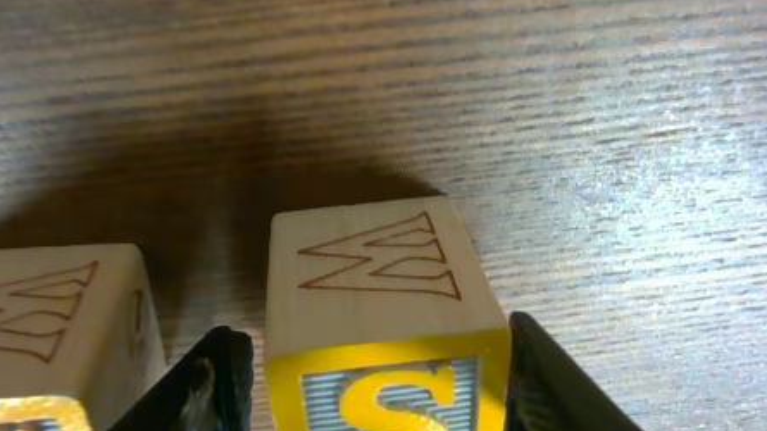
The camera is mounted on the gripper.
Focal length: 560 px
(1) Please state the horizontal and vertical adjustment that aligns the gripper's axis with the yellow-faced cube at (386, 326). In centimetres, please. Return JSON. Count right and up as positive.
Solution: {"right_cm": 0.5, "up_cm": 2.4}
